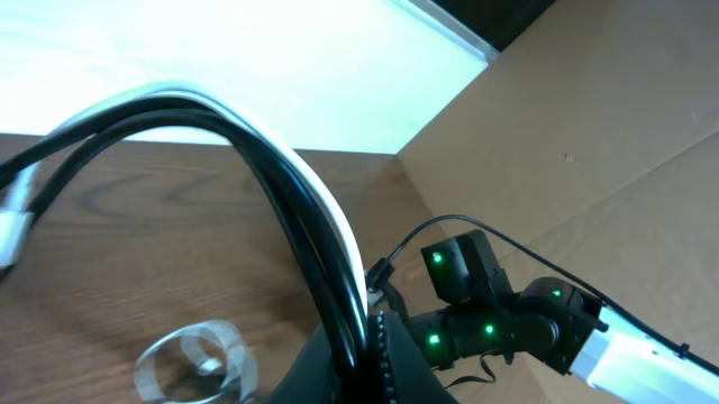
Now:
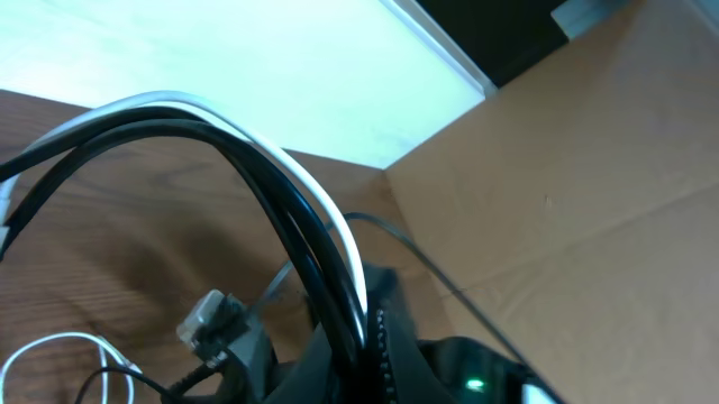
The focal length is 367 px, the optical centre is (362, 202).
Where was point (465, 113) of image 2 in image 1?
[470, 84]
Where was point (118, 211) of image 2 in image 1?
[136, 233]
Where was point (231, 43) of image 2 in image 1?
[218, 50]
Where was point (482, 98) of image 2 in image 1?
[485, 64]
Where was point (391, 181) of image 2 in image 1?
[404, 164]
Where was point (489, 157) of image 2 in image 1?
[501, 125]
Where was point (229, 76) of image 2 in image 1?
[223, 84]
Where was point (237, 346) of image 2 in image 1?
moved
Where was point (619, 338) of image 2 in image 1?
[665, 292]
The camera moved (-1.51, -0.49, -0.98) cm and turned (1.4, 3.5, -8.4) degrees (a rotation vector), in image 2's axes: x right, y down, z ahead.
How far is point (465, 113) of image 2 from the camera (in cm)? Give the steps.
In image 1: (470, 84)
Lens distortion: small
Without the rotation = (470, 84) rotated by (-1.4, -3.5, 8.4) degrees = (460, 111)
Disparity in x = 460 − 465 = -5 px, too small to triangulate
Depth by eye ≈ 96.9 cm
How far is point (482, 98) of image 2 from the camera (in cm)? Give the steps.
In image 1: (485, 64)
Lens distortion: small
Without the rotation = (485, 64) rotated by (-1.4, -3.5, 8.4) degrees = (477, 94)
Disparity in x = 477 − 482 = -5 px, too small to triangulate
Depth by eye ≈ 93.3 cm
